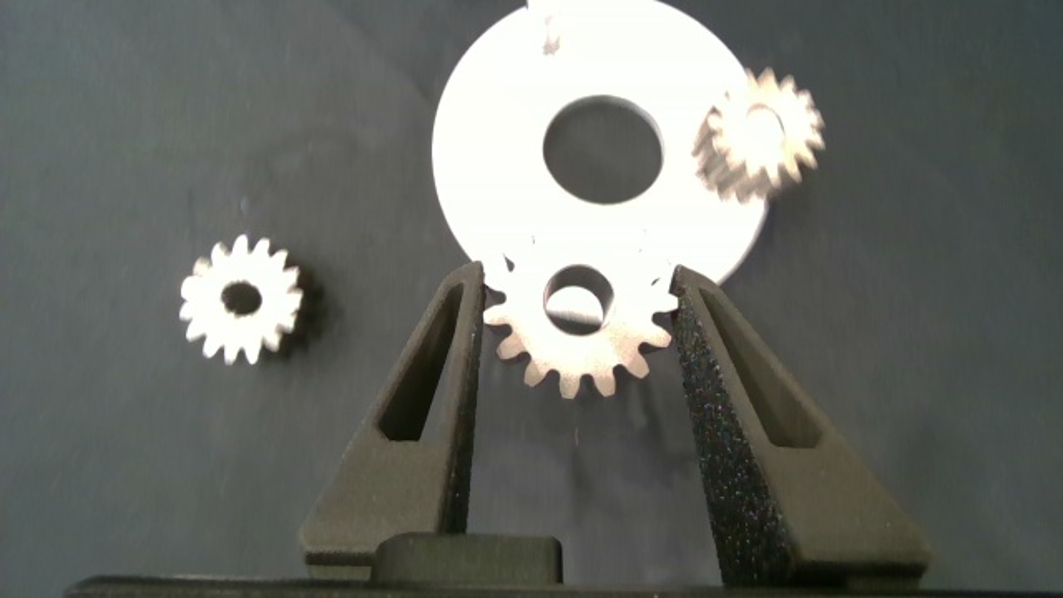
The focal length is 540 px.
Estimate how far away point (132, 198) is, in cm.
21.8
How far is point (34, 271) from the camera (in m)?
0.213
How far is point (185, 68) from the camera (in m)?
0.225
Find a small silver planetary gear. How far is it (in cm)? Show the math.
Location: (577, 346)
Edge pixels: (572, 398), (585, 251)
Span in the image = sqrt((585 - 572)^2 + (398 - 251)^2) = 148 px
Real span ≈ 3.1 cm
Depth = focal length * real span / span in the image = 540 * 3.1 / 148 = 11.3 cm
